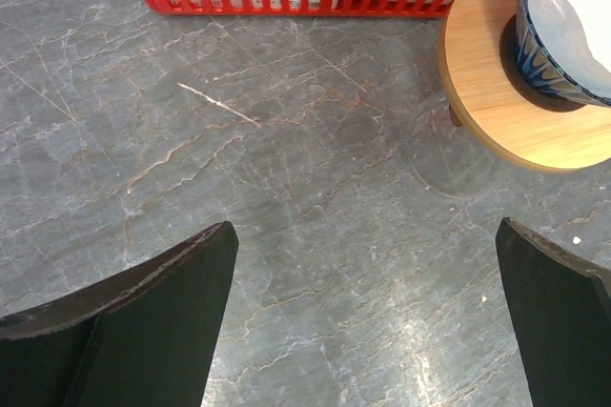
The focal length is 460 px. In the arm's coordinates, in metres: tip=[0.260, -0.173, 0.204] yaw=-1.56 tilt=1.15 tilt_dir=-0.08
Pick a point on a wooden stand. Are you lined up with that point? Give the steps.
Wooden stand: pixel (552, 141)
Where the gripper would land if it went straight down: (316, 270)
Error right in the picture ≈ 0.105 m
Error up in the picture ≈ 0.055 m
Picture right, in the arm's axes = (cos(yaw), sin(yaw)) = (cos(-1.56), sin(-1.56)) = (0.011, -1.000)
Picture up, in the arm's axes = (-sin(yaw), cos(yaw)) = (1.000, 0.011)
Move = error right × picture right + error up × picture up = 0.105 × (0.011, -1.000) + 0.055 × (1.000, 0.011) = (0.056, -0.104) m
Goal = tip + move = (0.260, -0.173) + (0.056, -0.104) = (0.316, -0.277) m
Length of the move = √(0.056² + (-0.104)²) = 0.118 m
Lined up (within 0.02 m)? 0.118 ≥ 0.02, so no
